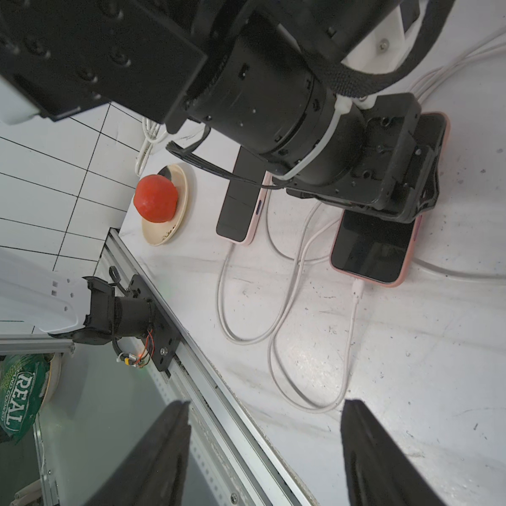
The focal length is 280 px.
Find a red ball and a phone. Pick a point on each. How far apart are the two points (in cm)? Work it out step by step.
Red ball: pixel (157, 194), depth ~ 49.7 cm
Phone: pixel (244, 199), depth ~ 40.9 cm
Difference across the image ~ 16.1 cm
Depth difference = 49.7 - 40.9 = 8.8 cm
Distance = sqrt(difference across the image**2 + depth difference**2) = sqrt(16.1**2 + 8.8**2) = 18.3 cm
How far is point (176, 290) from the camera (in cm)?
48.9
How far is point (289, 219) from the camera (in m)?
0.36
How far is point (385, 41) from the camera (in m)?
0.12
